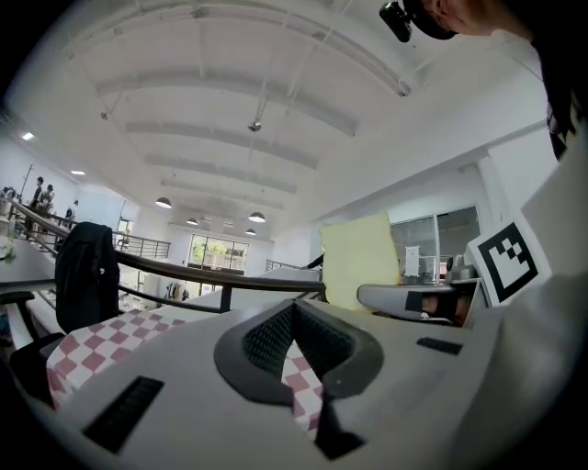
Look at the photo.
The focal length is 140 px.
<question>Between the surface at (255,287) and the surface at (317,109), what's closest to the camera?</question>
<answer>surface at (255,287)</answer>
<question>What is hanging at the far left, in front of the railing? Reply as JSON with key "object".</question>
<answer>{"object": "dark garment or bag"}</answer>
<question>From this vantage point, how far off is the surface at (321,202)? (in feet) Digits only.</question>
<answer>9.9</answer>
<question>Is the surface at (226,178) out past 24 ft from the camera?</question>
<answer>no</answer>
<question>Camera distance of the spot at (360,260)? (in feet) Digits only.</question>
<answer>0.6</answer>
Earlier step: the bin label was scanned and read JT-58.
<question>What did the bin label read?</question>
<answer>It read JT-58.</answer>
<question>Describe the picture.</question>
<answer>A fisheye view past a gripper's dark textured fingers shows a checkered cloth, a pale yellow item and a railing in a large white room with an arched ceiling.</answer>
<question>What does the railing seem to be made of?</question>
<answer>The railing seems to be made of metal.</answer>
